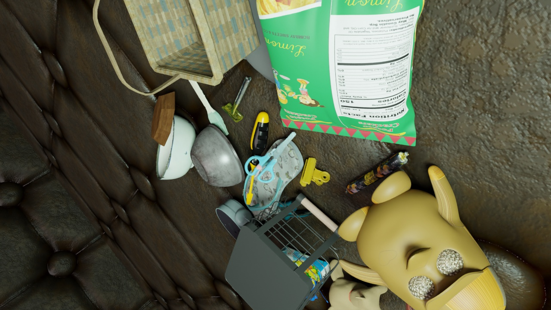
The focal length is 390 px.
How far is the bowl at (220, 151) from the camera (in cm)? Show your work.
Opposite edges: (203, 129), (237, 184)
Physical size across the line of sight ≈ 13.9 cm
Size in pixels = √((237 - 203)² + (184 - 129)²) = 65 px
Depth = focal length × physical size / size in pixels = 390 × 13.9 / 65 = 83.4 cm
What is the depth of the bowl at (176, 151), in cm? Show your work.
Opposite edges: (176, 114), (170, 179)
Physical size across the line of sight ≈ 15.1 cm
Size in pixels = √((176 - 170)² + (179 - 114)²) = 65 px
Depth = focal length × physical size / size in pixels = 390 × 15.1 / 65 = 90.6 cm
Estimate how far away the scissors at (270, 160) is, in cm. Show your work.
Opposite edges: (293, 131), (267, 183)
Physical size across the line of sight ≈ 10.4 cm
Size in pixels = √((293 - 267)² + (183 - 131)²) = 58 px
Depth = focal length × physical size / size in pixels = 390 × 10.4 / 58 = 69.9 cm
